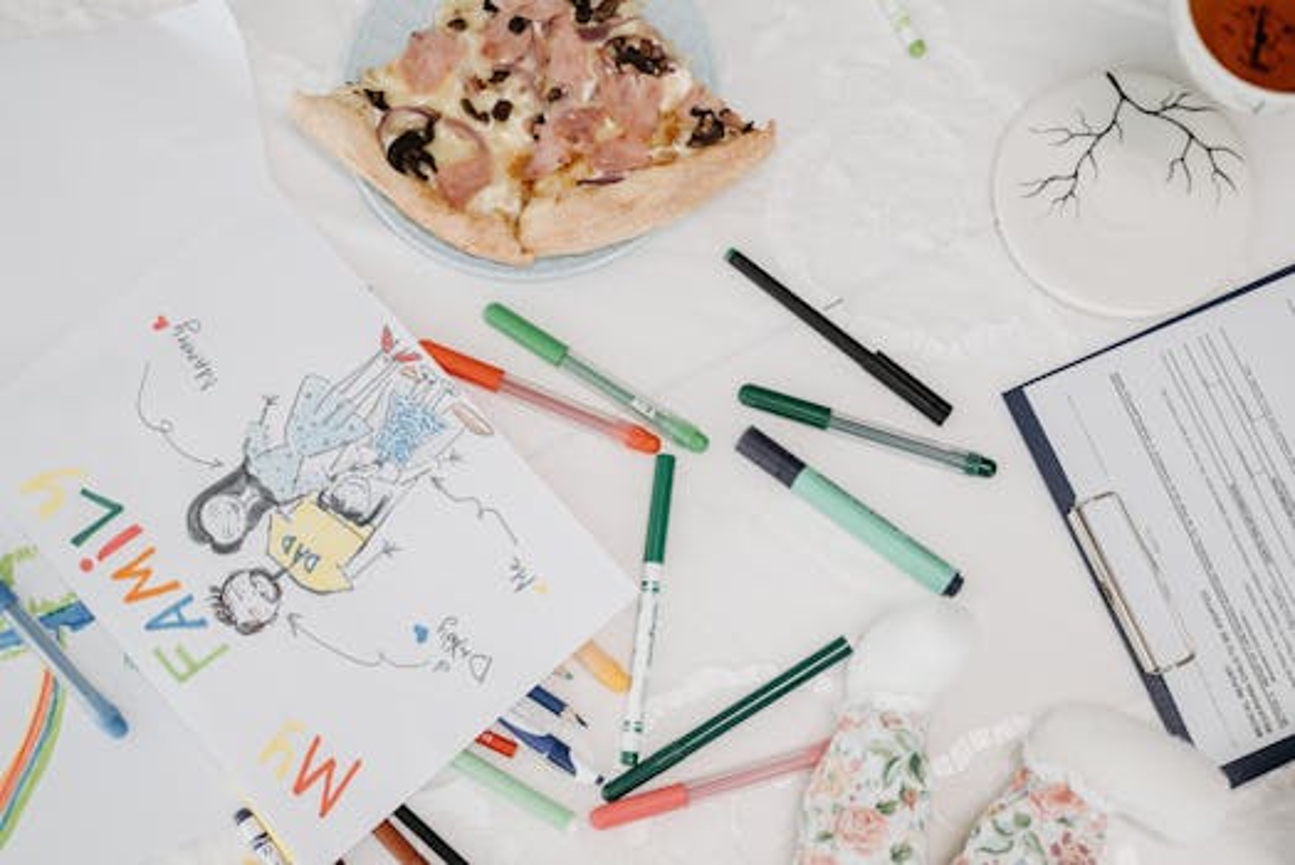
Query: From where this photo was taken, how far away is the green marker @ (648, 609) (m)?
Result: 0.929 metres
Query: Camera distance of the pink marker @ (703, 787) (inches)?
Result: 36.6 inches
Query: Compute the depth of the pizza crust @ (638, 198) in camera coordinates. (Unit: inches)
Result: 35.6 inches
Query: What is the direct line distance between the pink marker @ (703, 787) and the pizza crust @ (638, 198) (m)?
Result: 0.291 metres
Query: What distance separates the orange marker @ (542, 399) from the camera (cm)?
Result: 94.0 centimetres
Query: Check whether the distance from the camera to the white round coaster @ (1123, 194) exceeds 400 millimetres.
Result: yep
